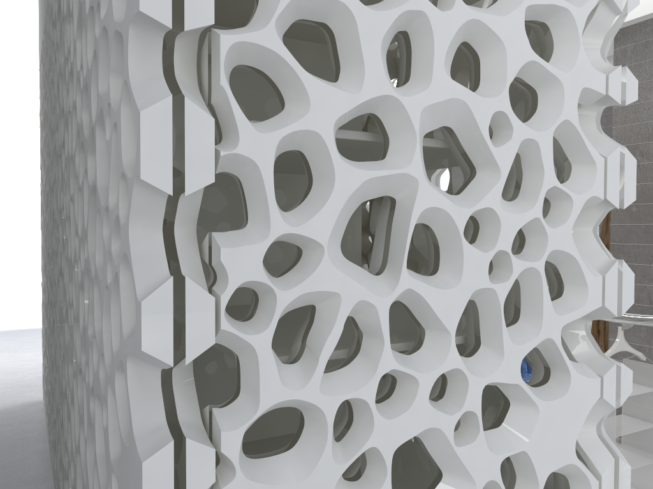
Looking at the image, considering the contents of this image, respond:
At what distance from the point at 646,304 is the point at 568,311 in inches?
109

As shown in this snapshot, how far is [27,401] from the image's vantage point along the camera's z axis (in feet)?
17.4

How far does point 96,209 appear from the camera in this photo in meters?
1.41

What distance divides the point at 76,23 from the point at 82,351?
3.62ft

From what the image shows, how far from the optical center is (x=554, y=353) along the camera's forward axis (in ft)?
4.52

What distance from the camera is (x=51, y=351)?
359 centimetres

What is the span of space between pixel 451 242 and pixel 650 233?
3.07 m

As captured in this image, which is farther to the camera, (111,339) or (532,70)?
(532,70)

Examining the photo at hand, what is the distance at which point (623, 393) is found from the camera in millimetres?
1485

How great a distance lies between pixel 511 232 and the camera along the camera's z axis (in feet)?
4.18

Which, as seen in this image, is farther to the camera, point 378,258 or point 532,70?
point 532,70

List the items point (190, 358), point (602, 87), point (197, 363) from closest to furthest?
1. point (190, 358)
2. point (602, 87)
3. point (197, 363)

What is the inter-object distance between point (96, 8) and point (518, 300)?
4.16ft

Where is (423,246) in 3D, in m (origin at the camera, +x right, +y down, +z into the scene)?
(0.36, 0.01, 2.11)

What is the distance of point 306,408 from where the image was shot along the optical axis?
1072 millimetres

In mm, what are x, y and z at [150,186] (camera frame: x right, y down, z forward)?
(-290, -96, 933)

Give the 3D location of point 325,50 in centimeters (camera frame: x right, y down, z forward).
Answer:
(0, -72, 209)

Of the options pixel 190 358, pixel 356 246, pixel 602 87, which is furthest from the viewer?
pixel 356 246

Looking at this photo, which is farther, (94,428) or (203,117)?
(94,428)

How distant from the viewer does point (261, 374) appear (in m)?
0.99

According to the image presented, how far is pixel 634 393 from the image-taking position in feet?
9.57

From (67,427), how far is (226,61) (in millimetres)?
2015

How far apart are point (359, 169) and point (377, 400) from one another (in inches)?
20.7
